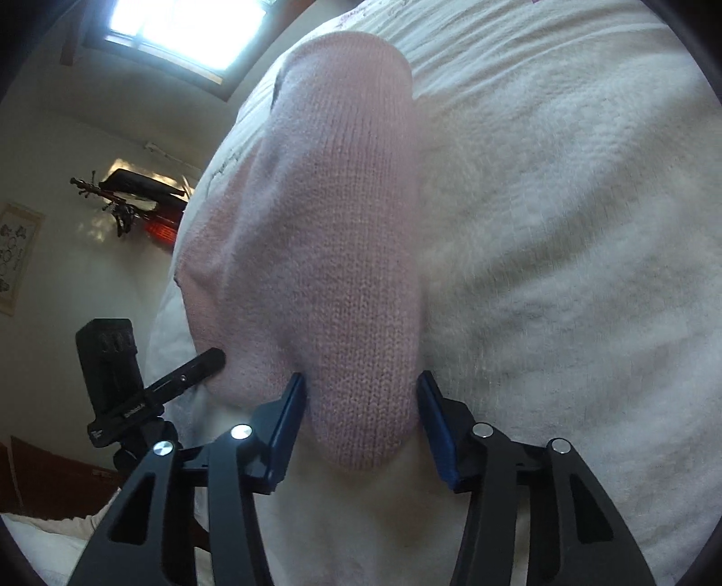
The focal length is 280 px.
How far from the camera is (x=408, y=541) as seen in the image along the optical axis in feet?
0.352

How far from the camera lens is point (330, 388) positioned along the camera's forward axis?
118mm

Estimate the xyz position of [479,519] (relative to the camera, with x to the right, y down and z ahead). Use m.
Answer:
(0.026, 0.048, 0.045)

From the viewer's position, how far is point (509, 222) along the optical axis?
11.9cm

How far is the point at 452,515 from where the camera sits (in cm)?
9.9

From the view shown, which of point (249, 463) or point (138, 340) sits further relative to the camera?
point (138, 340)

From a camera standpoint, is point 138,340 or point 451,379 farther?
point 138,340

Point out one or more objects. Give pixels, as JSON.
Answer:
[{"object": "garment", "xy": [343, 253]}]

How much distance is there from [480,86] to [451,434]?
0.220 m

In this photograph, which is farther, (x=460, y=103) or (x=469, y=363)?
(x=460, y=103)

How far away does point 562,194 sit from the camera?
100 mm

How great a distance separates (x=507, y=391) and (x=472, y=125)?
15.9 centimetres

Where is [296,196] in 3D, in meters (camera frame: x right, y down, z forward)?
(-0.031, -0.053, 0.123)

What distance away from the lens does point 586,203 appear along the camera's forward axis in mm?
90

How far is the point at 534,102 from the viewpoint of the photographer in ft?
0.370

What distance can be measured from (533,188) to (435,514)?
6.74 inches

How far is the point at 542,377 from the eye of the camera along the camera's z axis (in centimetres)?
9.5

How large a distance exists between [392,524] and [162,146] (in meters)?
3.024
